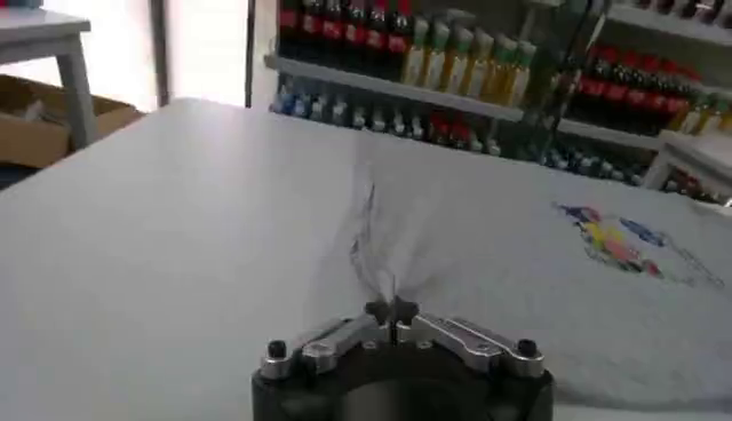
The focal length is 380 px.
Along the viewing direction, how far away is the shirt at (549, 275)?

34.7 cm.

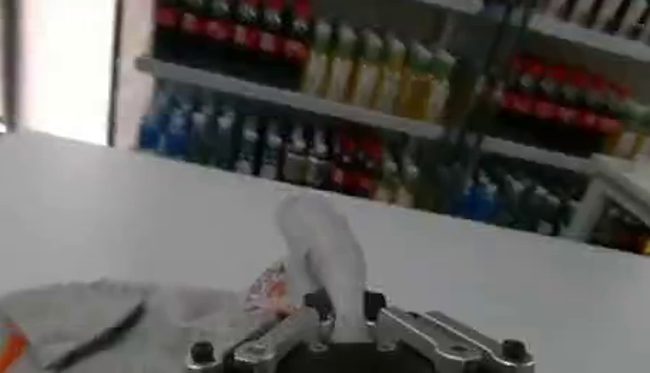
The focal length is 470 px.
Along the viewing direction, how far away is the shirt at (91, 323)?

30.0 cm.

